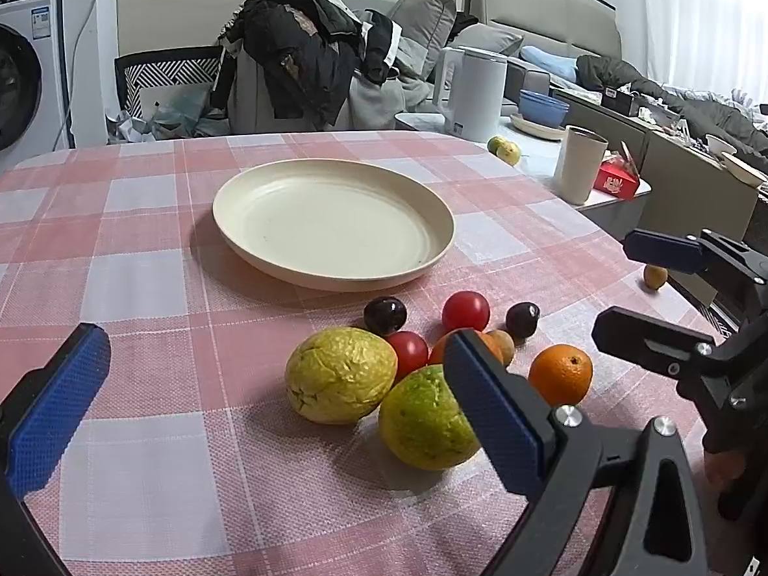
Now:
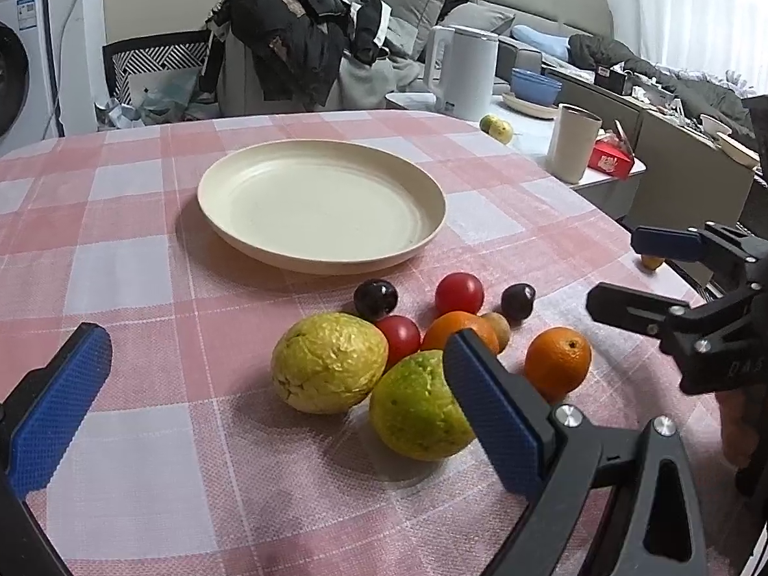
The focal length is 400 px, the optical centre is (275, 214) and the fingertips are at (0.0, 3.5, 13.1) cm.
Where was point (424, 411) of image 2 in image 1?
[432, 421]
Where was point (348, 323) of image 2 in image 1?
[360, 337]
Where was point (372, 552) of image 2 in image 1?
[379, 557]
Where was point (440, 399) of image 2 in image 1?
[447, 410]
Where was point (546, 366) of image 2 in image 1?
[548, 381]
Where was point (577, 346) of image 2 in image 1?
[579, 362]
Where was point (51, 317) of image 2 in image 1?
[67, 325]
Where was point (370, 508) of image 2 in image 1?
[377, 515]
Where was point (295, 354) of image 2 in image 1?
[309, 366]
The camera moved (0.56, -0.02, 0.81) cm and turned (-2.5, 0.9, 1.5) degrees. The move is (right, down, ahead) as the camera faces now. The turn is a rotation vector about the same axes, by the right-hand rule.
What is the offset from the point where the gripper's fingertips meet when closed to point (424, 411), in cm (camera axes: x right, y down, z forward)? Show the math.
Same point in image 1: (432, 421)
Lens distortion: too large to triangulate
Depth by eye ≈ 13.3 cm
Right of the camera ≈ 5.8 cm
Down from the camera ≈ 7.6 cm
From the fingertips = (right, down, depth) - fingertips = (5.8, 7.6, 13.3) - (0.0, 3.5, 13.1) = (5.8, 4.1, 0.2) cm
Between the fingers? no
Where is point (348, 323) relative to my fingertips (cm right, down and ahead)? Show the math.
Same point in image 1: (360, 337)
Lens distortion: small
Without the rotation = (360, 337) rotated by (2.5, -0.9, -1.5) degrees = (355, 316)
Disparity in x = 355 - 348 = 7 px, too small to triangulate
Depth by eye ≈ 17.2 cm
Right of the camera ≈ 3.3 cm
Down from the camera ≈ 4.8 cm
From the fingertips = (right, down, depth) - fingertips = (3.3, 4.8, 17.2) - (0.0, 3.5, 13.1) = (3.3, 1.3, 4.1) cm
Between the fingers? no
